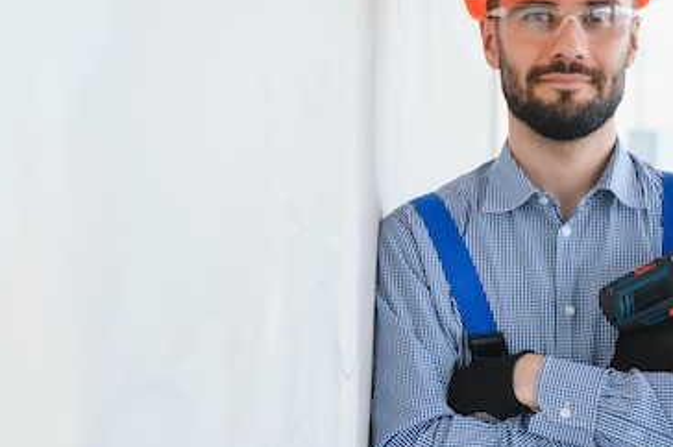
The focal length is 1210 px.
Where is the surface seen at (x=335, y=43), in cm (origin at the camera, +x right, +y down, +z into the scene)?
(0, -20, 134)

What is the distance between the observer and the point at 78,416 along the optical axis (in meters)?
0.63

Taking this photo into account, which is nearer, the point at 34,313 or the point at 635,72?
the point at 34,313

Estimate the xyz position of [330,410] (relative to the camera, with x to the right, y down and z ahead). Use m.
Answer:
(-0.01, 0.21, 1.38)

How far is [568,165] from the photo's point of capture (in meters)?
1.81

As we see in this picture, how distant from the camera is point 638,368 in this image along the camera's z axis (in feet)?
5.41

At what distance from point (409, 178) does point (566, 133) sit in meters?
0.39

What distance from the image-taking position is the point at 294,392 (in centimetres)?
119

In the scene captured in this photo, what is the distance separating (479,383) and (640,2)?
2.30ft

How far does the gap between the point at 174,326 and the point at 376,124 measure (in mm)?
899

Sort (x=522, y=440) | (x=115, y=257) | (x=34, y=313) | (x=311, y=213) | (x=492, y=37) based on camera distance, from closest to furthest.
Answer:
1. (x=34, y=313)
2. (x=115, y=257)
3. (x=311, y=213)
4. (x=522, y=440)
5. (x=492, y=37)

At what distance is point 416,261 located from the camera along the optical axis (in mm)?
1684

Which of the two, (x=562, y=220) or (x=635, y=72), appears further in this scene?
(x=635, y=72)

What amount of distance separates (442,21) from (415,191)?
0.65 metres

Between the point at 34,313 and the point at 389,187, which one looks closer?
the point at 34,313

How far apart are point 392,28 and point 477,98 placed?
230 cm

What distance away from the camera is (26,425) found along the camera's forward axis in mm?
564

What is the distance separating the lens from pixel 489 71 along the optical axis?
15.6ft

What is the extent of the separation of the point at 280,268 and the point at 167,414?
13.1 inches

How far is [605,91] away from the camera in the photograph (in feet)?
5.77

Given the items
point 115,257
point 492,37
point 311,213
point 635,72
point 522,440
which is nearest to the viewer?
point 115,257

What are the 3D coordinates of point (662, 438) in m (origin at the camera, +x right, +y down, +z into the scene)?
(0.41, 0.27, 1.54)

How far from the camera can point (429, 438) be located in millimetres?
1583
